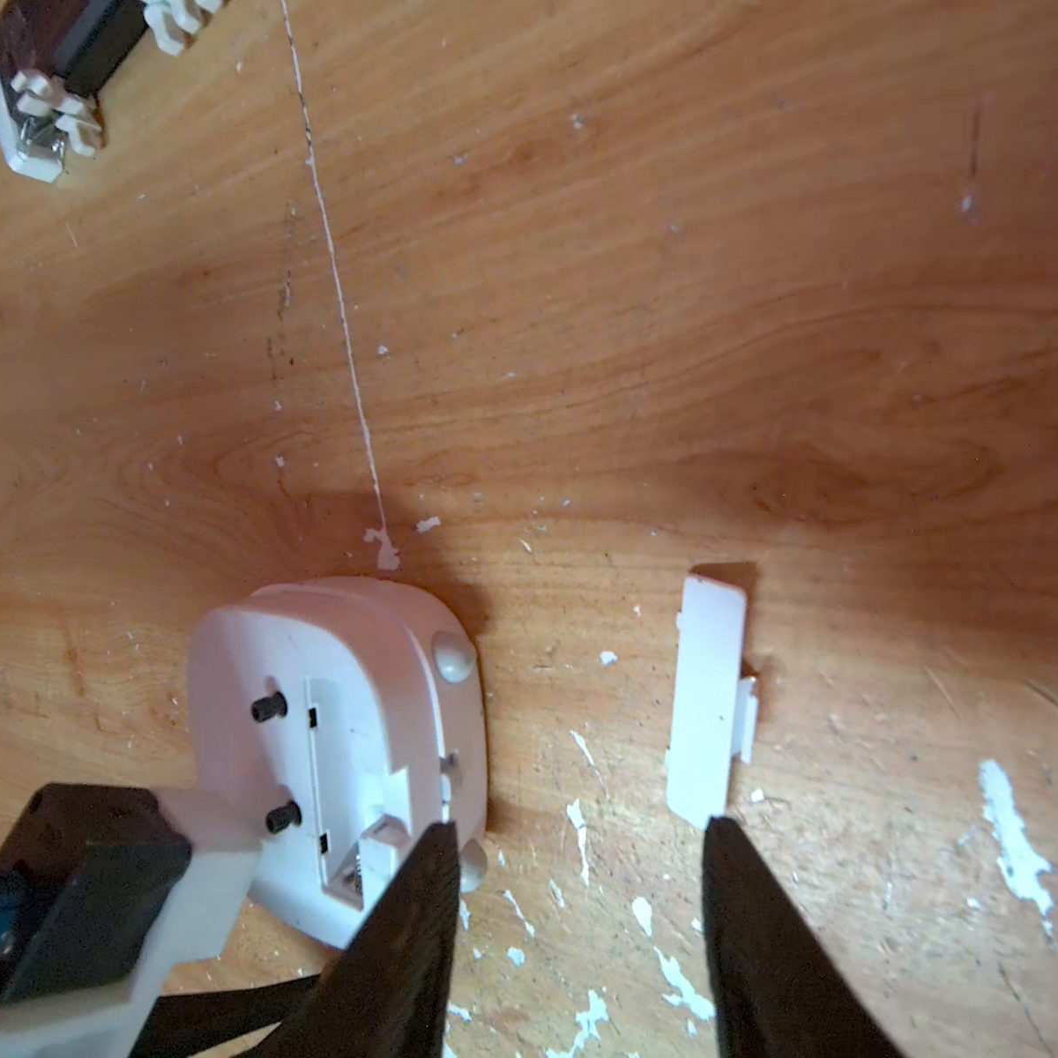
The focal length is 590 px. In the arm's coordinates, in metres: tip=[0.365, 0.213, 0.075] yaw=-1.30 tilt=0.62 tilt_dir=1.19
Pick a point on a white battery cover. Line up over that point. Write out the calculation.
White battery cover: pixel (712, 696)
Where the gripper would land: (702, 721)
Gap right in the picture: about 0.003 m
Gap up in the picture: about 0.006 m
Picture right, in the arm's axes = (cos(yaw), sin(yaw)) = (cos(-1.30), sin(-1.30)) = (0.267, -0.964)
Picture up, in the arm's axes = (-sin(yaw), cos(yaw)) = (0.964, 0.267)
Move = gap right * picture right + gap up * picture up = 0.003 * (0.267, -0.964) + 0.006 * (0.964, 0.267) = (0.007, -0.001) m
New position = tip + move = (0.365, 0.213) + (0.007, -0.001) = (0.372, 0.212) m
Length of the move = sqrt(0.007^2 + (-0.001)^2) = 0.007 m
Lined up to begin with (within 0.02 m)? 0.007 < 0.02, so yes
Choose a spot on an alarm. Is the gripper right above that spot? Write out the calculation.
Alarm: pixel (341, 659)
Where the gripper would land: (702, 721)
Gap right in the picture: about -0.084 m
Gap up in the picture: about 0.010 m
Picture right, in the arm's axes = (cos(yaw), sin(yaw)) = (cos(-1.30), sin(-1.30)) = (0.267, -0.964)
Picture up, in the arm's axes = (-sin(yaw), cos(yaw)) = (0.964, 0.267)
Move = gap right * picture right + gap up * picture up = -0.084 * (0.267, -0.964) + 0.010 * (0.964, 0.267) = (-0.013, 0.084) m
New position = tip + move = (0.365, 0.213) + (-0.013, 0.084) = (0.352, 0.297) m
Length of the move = sqrt((-0.013)^2 + 0.084^2) = 0.085 m
Lined up (within 0.02 m)? 0.085 >= 0.02, so no
